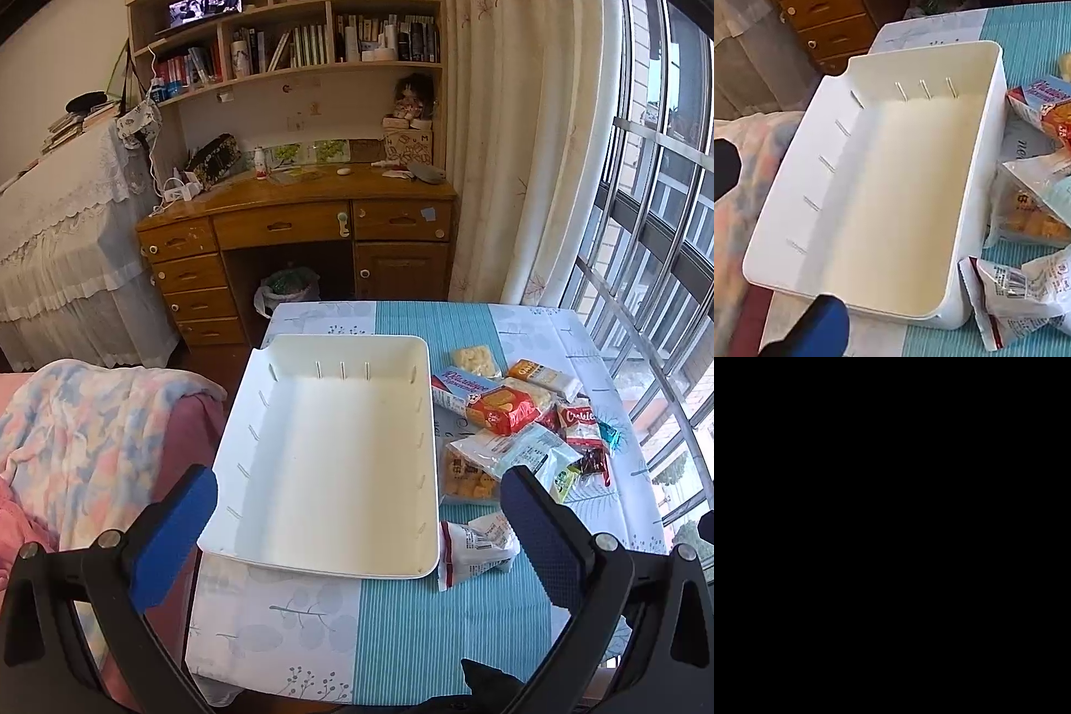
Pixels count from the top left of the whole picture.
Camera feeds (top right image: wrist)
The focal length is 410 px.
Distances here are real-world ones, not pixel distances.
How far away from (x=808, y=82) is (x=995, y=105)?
4.700 ft

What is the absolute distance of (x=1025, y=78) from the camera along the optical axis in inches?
20.18

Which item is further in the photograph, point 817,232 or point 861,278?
point 817,232

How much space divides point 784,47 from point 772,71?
108mm

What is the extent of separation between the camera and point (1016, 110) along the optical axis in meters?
0.468

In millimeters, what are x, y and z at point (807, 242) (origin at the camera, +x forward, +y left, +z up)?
(516, 112, -80)

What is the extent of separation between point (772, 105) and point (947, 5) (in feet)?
2.788

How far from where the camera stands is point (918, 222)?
46.2 cm

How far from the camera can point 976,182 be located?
36.9cm

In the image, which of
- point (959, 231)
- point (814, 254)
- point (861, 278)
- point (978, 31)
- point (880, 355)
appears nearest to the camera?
point (959, 231)

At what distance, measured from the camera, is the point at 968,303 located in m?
0.356

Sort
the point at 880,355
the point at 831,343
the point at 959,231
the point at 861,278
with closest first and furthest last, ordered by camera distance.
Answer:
the point at 831,343
the point at 959,231
the point at 880,355
the point at 861,278

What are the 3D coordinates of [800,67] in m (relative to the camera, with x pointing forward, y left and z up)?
(1.672, 0.411, 0.454)

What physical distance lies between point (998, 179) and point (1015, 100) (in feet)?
0.327

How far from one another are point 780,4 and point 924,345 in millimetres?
1382

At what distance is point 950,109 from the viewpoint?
53.3 centimetres

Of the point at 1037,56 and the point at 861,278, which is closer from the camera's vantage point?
the point at 861,278

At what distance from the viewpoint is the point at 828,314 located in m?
0.113

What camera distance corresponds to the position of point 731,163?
147 mm

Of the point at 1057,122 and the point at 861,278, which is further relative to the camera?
the point at 861,278

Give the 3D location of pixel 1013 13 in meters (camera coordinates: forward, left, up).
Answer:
(0.597, -0.181, 0.267)

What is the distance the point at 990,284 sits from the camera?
0.320m

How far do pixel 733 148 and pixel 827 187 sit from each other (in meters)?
0.406
